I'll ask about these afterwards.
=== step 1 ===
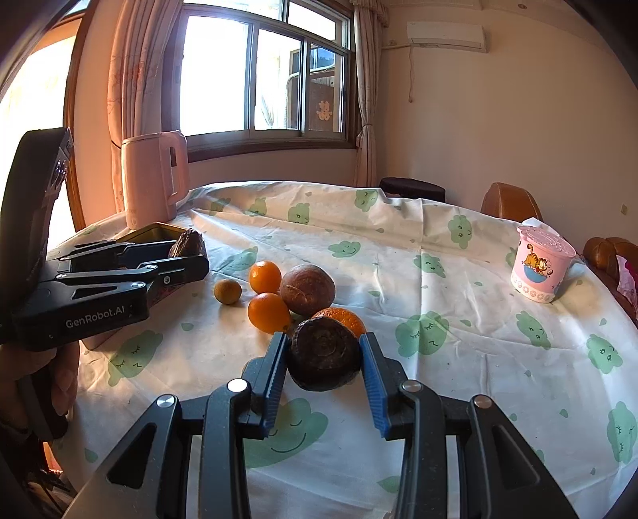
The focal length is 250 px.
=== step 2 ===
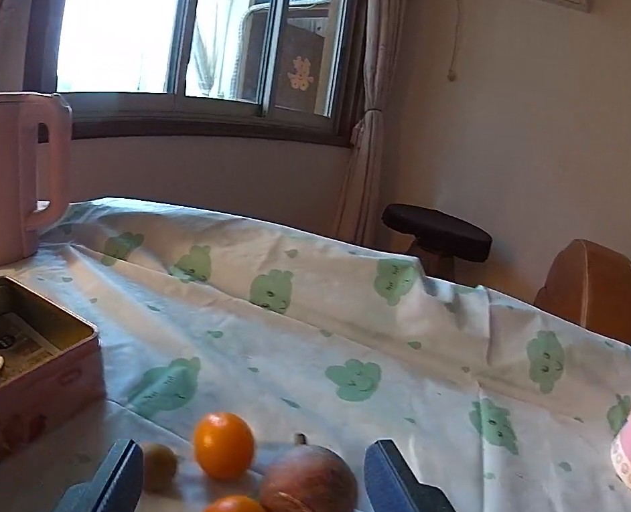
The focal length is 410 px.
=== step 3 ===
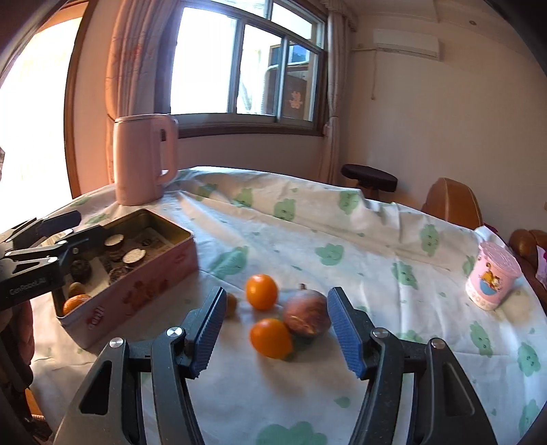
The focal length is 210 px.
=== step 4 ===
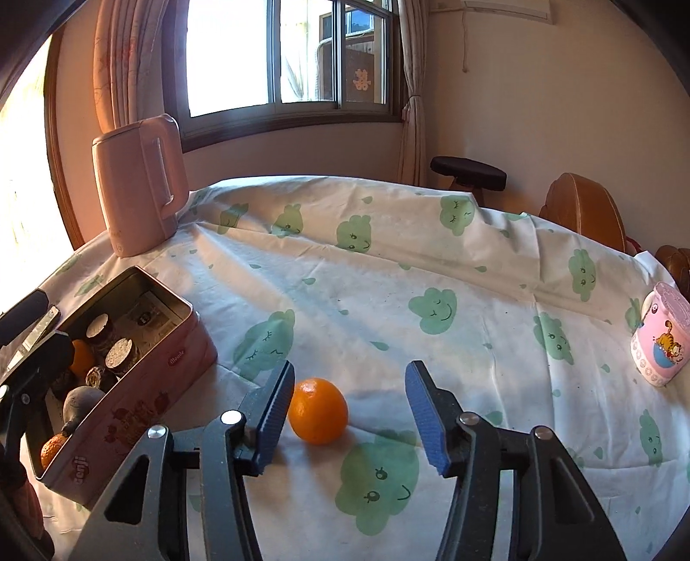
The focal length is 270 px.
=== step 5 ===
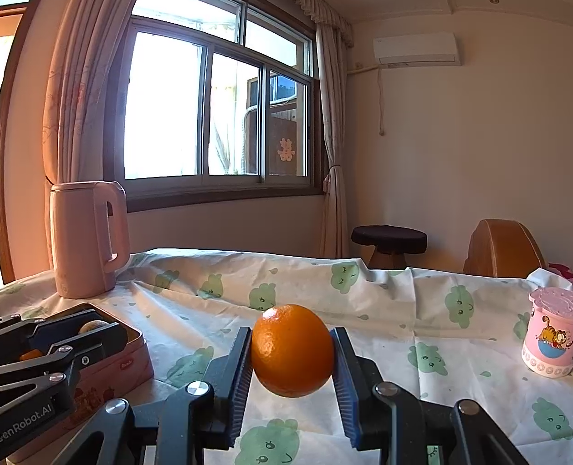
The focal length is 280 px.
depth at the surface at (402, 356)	0.27 metres
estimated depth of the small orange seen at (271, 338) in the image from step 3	0.16 metres
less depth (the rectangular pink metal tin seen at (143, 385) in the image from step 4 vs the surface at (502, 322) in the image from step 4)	the rectangular pink metal tin seen at (143, 385) in the image from step 4
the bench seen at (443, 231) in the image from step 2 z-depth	1.96 metres
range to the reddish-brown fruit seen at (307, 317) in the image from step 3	0.16 metres
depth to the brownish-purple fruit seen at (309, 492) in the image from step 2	0.16 metres
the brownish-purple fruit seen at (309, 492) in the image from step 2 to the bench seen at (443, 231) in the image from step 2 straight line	1.92 metres
